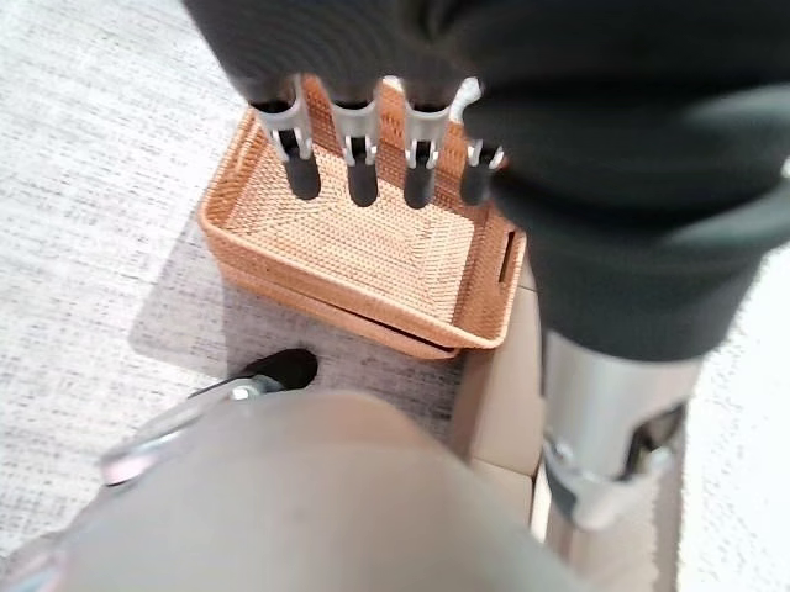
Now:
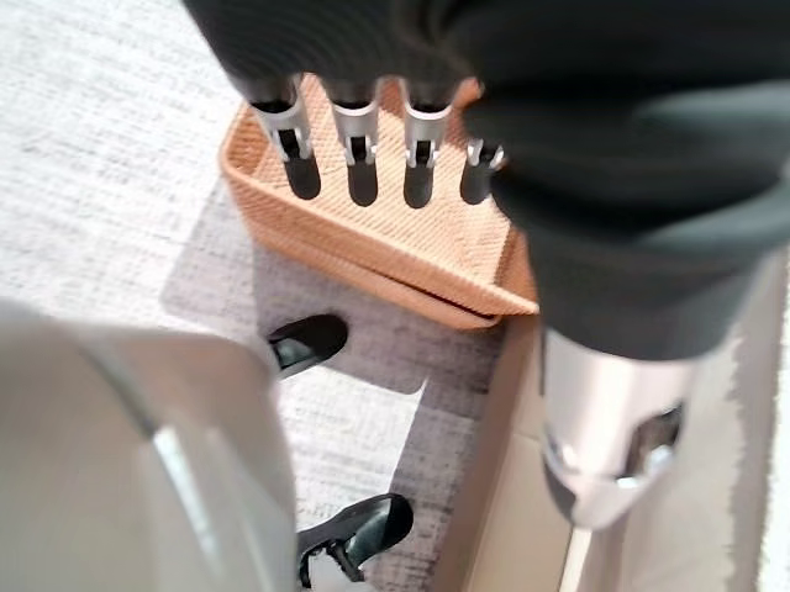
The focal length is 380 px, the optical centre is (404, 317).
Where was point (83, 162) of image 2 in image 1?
[49, 203]
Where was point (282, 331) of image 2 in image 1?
[252, 367]
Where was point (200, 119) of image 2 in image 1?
[170, 161]
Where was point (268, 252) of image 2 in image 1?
[239, 290]
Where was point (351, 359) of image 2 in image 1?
[321, 390]
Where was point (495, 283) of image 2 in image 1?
[454, 319]
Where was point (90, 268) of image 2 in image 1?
[57, 309]
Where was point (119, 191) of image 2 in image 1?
[86, 232]
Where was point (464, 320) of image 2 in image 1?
[427, 351]
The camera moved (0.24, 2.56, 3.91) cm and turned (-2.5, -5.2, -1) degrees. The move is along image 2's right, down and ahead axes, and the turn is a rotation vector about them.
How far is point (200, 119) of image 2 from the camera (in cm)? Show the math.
Match in image 1: (170, 161)
Lens distortion: small
With the camera's turn undone = (170, 161) rotated by (2.5, 5.2, 1) degrees = (214, 146)
Disparity in y = 146 - 119 = 27 px
Pixels from centre = 146 - 317 = -171 px
Depth = (focal length * move down - pixels from centre * move ahead) / disparity = (380 * 2.56 - (-171) * 3.91) / 27 = (972.8 - (-668.61)) / 27 = 1641.41 / 27 = 60.8 cm
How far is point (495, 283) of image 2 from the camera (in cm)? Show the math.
Match in image 1: (454, 319)
Lens distortion: small
With the camera's turn undone = (454, 319) rotated by (2.5, 5.2, 1) degrees = (490, 303)
Disparity in y = 303 - 283 = 20 px
Pixels from centre = 303 - 317 = -14 px
Depth = (focal length * move down - pixels from centre * move ahead) / disparity = (380 * 2.56 - (-14) * 3.91) / 20 = (972.8 - (-54.74)) / 20 = 1027.54 / 20 = 51.4 cm
